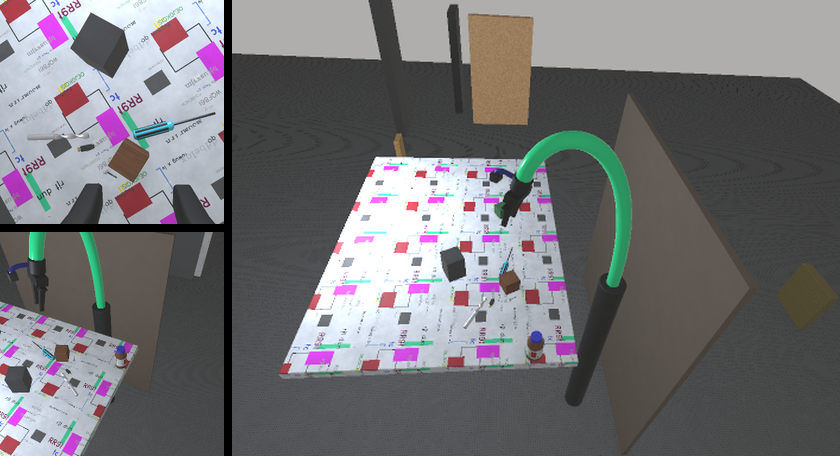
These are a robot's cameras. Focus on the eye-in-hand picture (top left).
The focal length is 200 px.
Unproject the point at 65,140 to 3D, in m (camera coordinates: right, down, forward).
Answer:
(-0.087, 0.053, 0.389)

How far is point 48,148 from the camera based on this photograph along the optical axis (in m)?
0.39

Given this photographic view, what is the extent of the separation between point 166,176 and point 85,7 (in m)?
0.35

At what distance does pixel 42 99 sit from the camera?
0.40m

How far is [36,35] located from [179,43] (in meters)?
0.27

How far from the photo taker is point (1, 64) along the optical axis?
0.42m

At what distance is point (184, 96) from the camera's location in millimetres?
354

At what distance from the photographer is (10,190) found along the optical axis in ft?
1.32

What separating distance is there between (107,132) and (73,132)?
6.5 cm

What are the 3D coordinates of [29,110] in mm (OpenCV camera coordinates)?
(-159, -2, 403)

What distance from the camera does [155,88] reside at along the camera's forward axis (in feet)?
1.19

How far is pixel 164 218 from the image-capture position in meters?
0.35

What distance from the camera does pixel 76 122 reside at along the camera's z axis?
38.6 cm

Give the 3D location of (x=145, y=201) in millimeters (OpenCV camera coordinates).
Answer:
(61, 161, 360)

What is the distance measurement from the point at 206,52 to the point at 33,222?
451mm

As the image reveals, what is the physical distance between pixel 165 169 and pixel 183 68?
184 millimetres

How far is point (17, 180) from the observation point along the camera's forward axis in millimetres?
402
